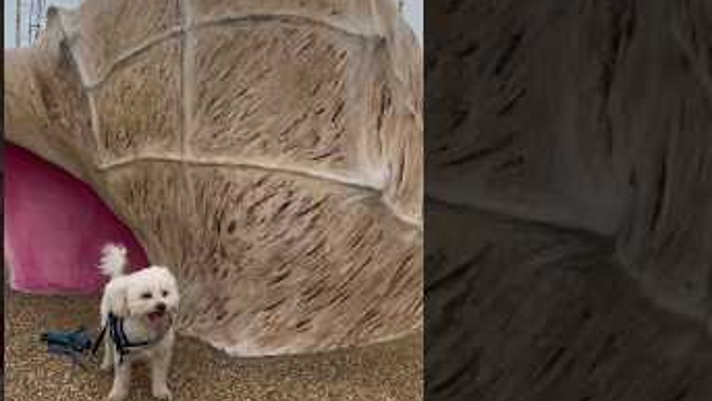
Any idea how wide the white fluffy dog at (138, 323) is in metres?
0.21 m
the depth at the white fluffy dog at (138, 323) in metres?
3.02 m
